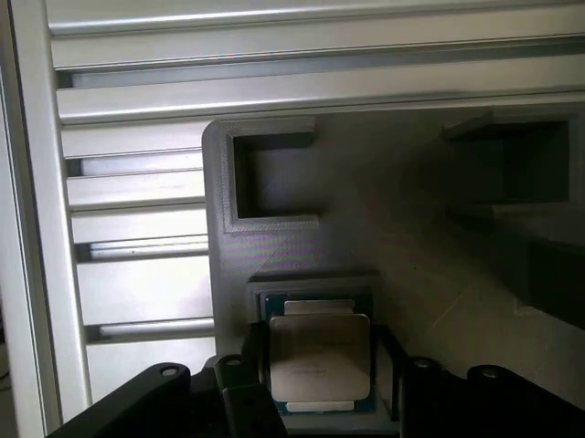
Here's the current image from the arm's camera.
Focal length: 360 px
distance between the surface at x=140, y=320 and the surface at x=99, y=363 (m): 0.029
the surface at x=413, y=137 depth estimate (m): 0.155
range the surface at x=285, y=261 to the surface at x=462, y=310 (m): 0.083
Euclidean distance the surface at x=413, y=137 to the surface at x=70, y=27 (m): 0.157
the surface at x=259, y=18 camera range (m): 0.157
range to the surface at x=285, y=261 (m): 0.158
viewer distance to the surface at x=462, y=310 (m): 0.162
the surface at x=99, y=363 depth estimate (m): 0.168
